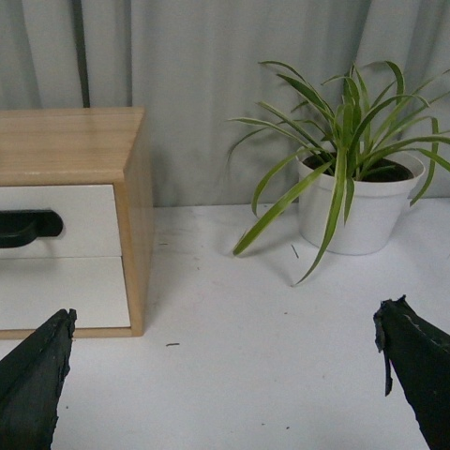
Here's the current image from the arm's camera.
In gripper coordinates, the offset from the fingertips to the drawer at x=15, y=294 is 7 inches left, 8 inches down and 9 inches forward.
